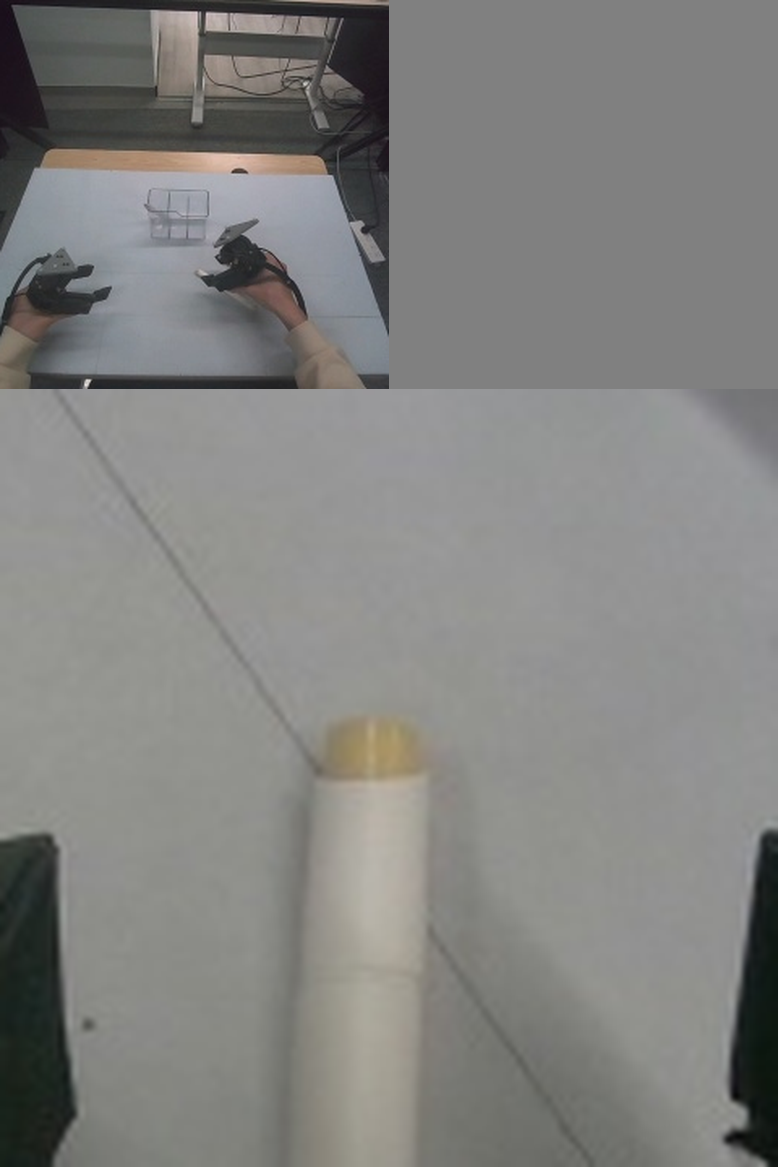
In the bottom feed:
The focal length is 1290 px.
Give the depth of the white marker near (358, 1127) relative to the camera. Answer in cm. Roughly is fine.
12

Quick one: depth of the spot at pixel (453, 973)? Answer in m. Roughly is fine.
0.14

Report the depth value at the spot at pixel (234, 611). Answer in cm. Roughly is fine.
16

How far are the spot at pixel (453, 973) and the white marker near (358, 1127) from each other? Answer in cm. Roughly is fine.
2

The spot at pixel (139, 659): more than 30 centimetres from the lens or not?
Nope

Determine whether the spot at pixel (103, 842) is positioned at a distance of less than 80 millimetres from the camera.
Nope

